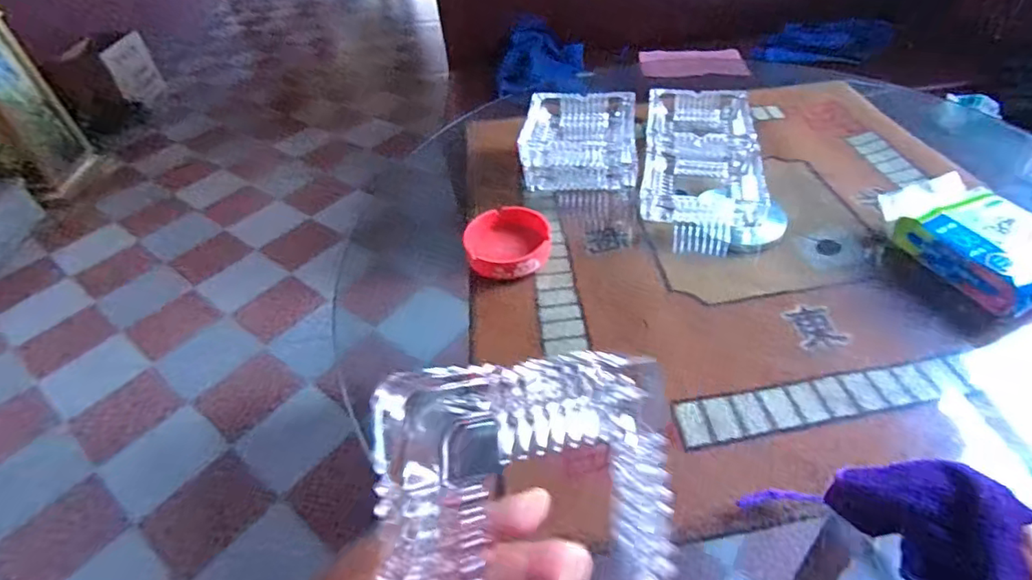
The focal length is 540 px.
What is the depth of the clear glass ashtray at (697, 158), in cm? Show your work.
Edges: (704, 91), (704, 224)
Real span ≈ 18.8 cm
Span in pixels = 224 - 91 = 133 px
Depth = focal length · real span / span in pixels = 540 · 18.8 / 133 = 76.3 cm
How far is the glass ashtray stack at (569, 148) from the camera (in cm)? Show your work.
Edges: (516, 143), (636, 143)
Real span ≈ 16.9 cm
Span in pixels = 636 - 516 = 120 px
Depth = focal length · real span / span in pixels = 540 · 16.9 / 120 = 76.0 cm
